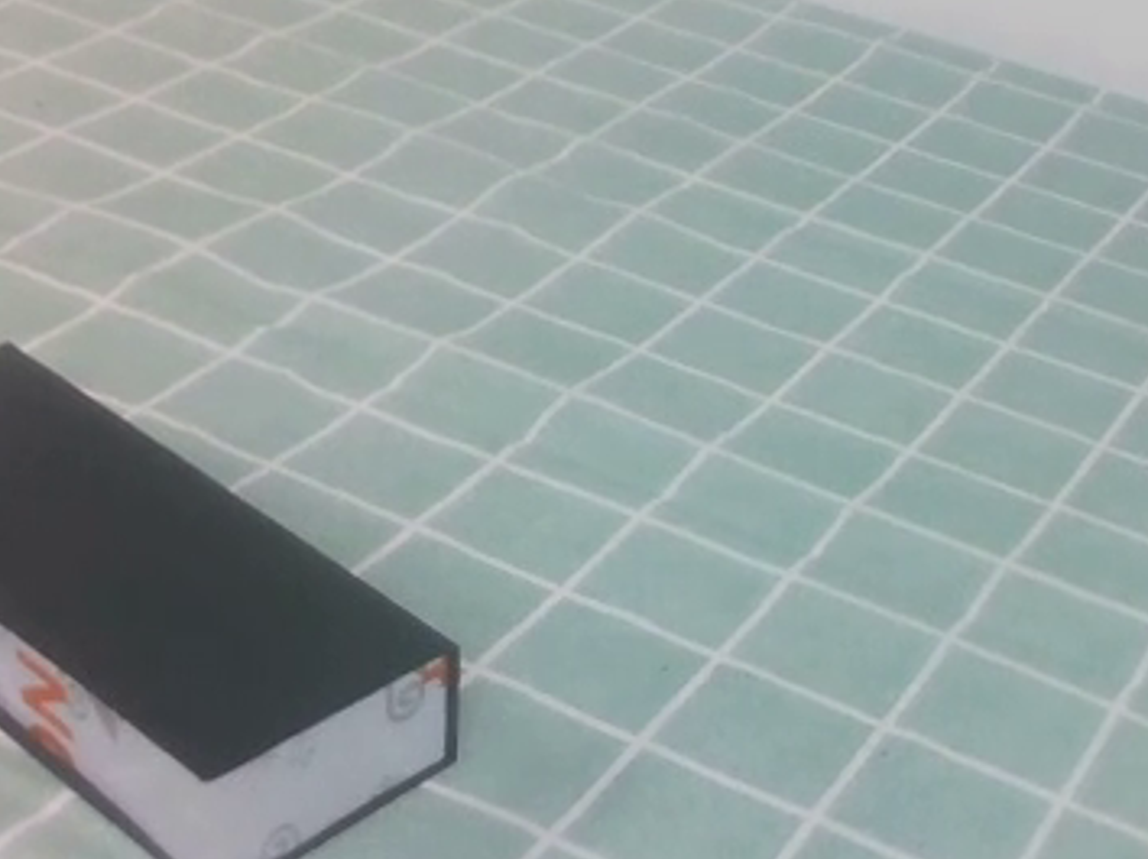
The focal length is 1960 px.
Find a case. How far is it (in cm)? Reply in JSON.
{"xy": [111, 607], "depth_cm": 43.5}
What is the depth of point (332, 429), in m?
0.565
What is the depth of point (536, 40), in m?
0.790
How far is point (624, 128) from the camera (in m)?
0.741
